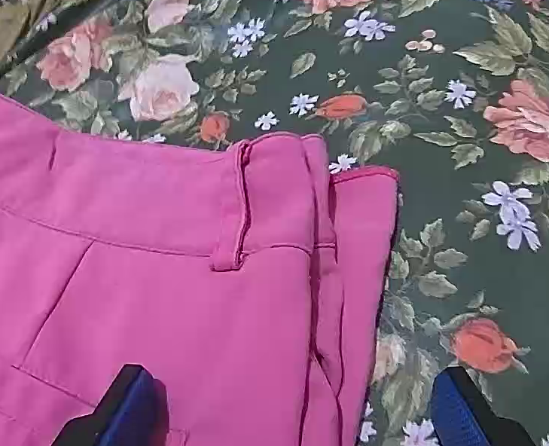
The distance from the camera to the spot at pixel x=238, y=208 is 15 cm.
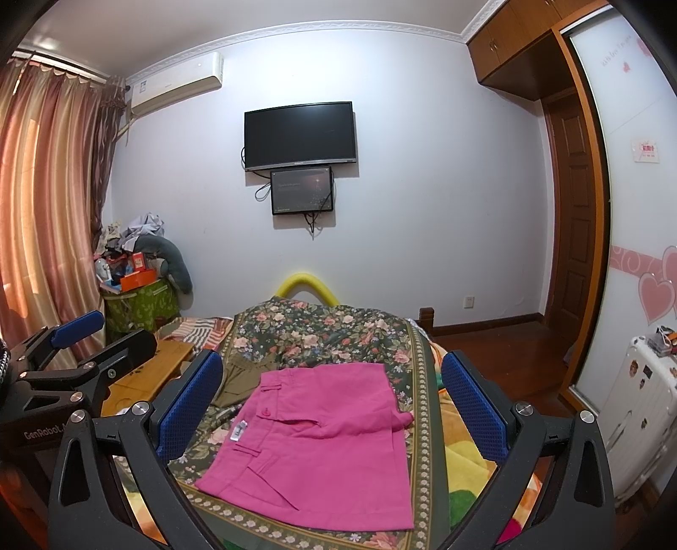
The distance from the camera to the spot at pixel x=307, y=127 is 149 cm.
